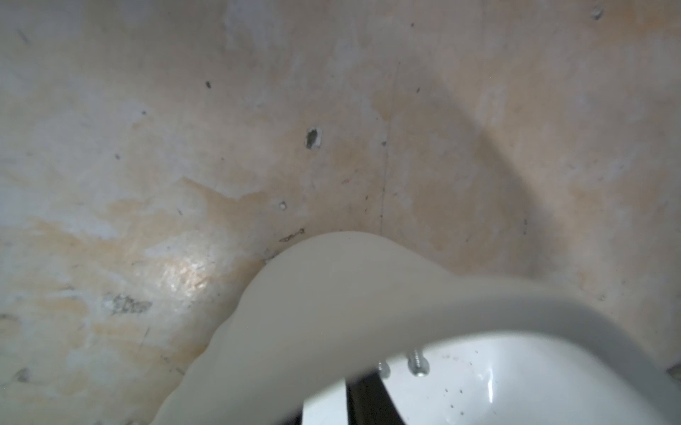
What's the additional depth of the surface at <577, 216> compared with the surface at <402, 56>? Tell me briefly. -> 32mm farther.
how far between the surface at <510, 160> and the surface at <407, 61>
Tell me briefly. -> About 61mm.
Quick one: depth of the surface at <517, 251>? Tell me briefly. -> Around 114mm.
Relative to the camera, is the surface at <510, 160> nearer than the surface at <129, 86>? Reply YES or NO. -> NO
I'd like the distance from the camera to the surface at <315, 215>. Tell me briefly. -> That's 91mm.
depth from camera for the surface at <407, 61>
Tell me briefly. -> 86mm.
